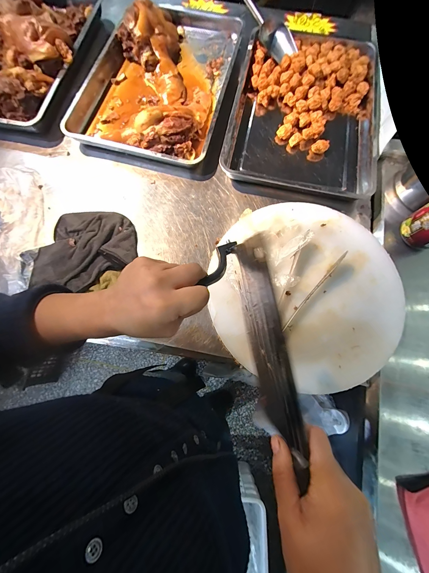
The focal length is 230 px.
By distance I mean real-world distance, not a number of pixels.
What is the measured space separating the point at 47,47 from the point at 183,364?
1275mm

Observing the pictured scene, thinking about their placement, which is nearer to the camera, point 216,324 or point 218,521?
point 218,521

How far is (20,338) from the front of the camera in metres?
0.264

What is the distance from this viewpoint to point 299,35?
2.474 feet

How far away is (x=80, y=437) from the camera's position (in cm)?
20.0

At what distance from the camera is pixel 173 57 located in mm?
722

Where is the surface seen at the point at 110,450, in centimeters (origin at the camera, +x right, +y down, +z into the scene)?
(-9.3, 14.6, 20.4)

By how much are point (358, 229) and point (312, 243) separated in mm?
119

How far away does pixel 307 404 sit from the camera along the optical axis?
61.5cm

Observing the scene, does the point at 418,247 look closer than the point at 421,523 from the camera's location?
No

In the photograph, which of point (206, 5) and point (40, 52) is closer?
point (40, 52)

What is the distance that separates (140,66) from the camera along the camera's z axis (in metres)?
0.721

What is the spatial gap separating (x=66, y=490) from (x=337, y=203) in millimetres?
734

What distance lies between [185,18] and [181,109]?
0.461m

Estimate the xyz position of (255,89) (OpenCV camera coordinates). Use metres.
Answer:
(0.126, -0.604, 0.700)

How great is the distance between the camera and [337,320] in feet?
1.629

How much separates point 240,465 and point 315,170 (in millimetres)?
1264

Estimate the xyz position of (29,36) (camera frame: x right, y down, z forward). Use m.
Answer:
(-0.498, -0.673, 0.614)

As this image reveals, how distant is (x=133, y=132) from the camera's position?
0.603 meters

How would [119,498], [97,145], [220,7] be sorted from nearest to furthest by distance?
[119,498], [97,145], [220,7]

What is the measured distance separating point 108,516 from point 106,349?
4.053 ft

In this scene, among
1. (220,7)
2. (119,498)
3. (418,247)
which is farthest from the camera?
(220,7)

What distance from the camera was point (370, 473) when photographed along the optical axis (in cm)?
44.1
